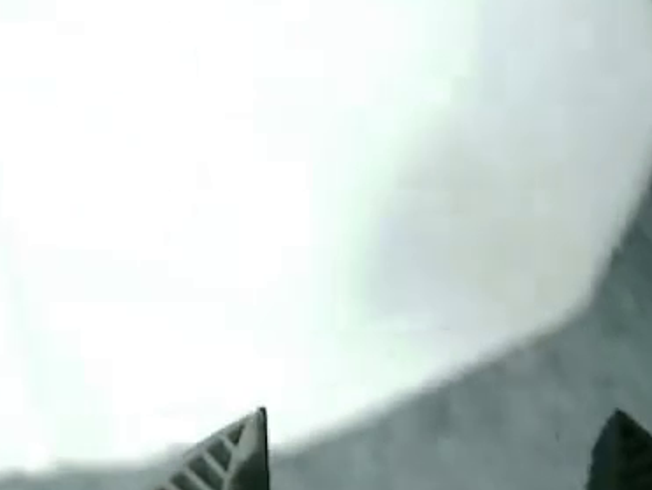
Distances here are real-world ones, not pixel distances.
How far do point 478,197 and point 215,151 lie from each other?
0.060 meters

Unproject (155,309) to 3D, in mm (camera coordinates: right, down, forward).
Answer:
(-40, 15, 188)

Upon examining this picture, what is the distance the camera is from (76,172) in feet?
0.595

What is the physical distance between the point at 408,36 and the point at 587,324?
0.079m

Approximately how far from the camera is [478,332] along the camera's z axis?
0.188 m

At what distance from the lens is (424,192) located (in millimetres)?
180

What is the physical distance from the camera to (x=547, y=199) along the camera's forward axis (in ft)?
0.592

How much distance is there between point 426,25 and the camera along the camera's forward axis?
172mm

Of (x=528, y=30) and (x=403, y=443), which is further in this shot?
(x=403, y=443)

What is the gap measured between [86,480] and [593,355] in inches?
5.09

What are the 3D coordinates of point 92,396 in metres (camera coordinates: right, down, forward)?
(-0.057, 0.037, 0.193)

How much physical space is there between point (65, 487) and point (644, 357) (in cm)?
14.7

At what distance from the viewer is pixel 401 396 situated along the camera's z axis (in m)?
0.192

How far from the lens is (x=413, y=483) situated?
0.648 ft

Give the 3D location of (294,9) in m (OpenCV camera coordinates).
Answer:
(-0.007, -0.049, 0.172)

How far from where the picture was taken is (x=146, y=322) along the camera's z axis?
0.619 feet

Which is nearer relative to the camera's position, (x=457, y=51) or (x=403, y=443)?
(x=457, y=51)

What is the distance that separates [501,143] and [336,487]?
3.70 inches

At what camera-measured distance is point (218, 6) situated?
17.2cm

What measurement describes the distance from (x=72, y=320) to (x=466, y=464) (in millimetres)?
103
